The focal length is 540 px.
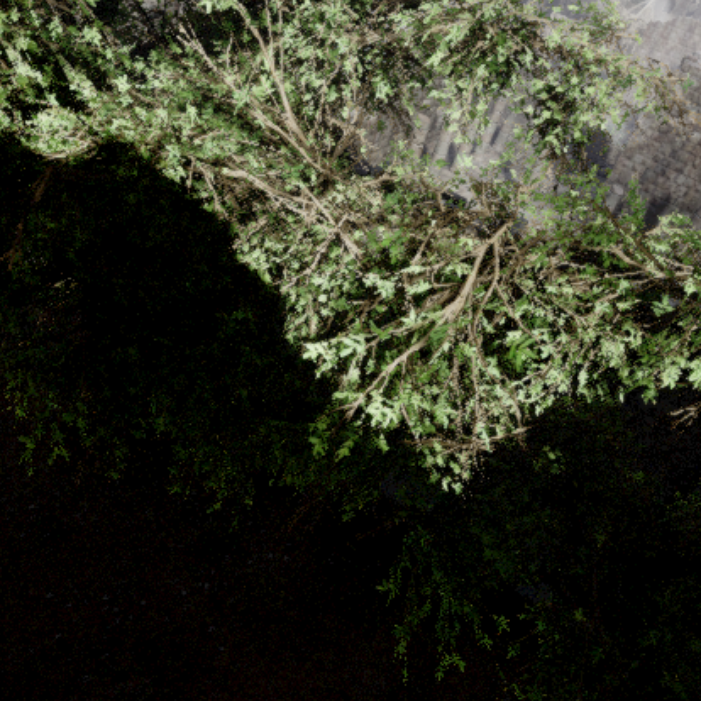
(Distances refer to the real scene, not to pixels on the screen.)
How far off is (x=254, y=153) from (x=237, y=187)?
0.68 metres

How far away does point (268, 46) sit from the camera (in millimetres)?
6124

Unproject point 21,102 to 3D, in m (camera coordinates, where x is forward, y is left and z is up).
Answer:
(5.02, 2.84, 2.13)

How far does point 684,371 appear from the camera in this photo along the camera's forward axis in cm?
882

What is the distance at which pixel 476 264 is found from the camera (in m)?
2.85

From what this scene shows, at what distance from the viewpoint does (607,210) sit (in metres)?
3.01

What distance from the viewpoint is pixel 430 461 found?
3450 millimetres

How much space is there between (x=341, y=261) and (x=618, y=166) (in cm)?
2540

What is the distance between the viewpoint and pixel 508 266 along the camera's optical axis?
2.97 metres

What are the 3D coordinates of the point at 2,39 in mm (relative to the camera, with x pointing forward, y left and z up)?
(4876, 2890, 2575)

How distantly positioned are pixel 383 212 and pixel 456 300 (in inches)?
69.1

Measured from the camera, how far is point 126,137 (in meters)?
4.14

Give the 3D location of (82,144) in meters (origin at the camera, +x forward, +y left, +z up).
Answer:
(4.34, 2.02, 1.55)

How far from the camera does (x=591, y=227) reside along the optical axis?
10.3 ft

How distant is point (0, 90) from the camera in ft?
15.3

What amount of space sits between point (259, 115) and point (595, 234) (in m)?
2.29

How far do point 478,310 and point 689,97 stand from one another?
2615 centimetres
